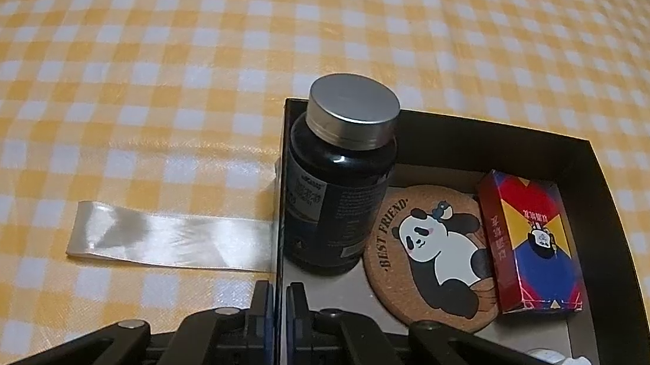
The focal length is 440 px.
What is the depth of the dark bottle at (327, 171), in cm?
20.3
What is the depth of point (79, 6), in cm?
33.6
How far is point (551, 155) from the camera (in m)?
0.247
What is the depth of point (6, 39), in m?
0.311
